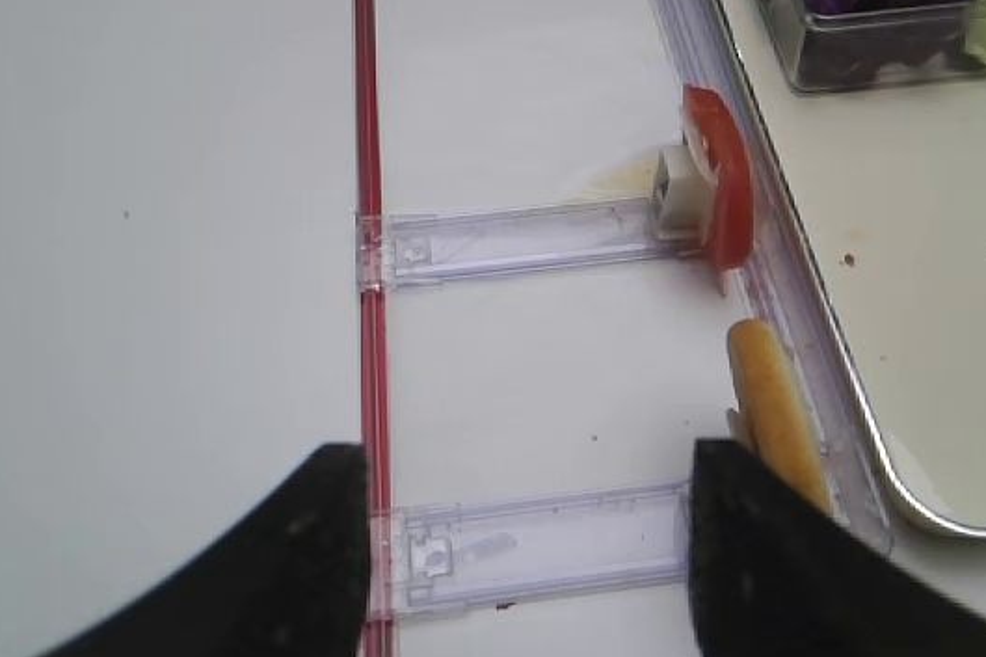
the tomato slice at pixel (711, 125) distance from fingertips: 28 cm
